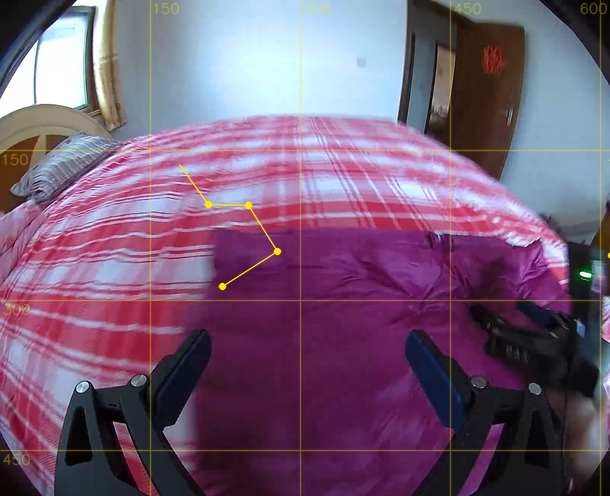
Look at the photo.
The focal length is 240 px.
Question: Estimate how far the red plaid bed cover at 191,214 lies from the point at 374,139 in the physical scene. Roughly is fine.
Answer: around 63 centimetres

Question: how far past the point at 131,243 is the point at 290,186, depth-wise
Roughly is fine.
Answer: around 10 centimetres

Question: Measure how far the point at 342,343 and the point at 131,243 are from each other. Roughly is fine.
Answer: around 32 centimetres

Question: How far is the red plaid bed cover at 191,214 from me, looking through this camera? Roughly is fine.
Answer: around 33 centimetres

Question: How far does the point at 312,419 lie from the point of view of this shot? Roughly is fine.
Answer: around 13 centimetres

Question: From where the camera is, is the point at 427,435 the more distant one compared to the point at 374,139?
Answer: no

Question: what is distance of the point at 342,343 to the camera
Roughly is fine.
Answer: around 17 centimetres

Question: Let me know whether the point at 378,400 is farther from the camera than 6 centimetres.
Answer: yes

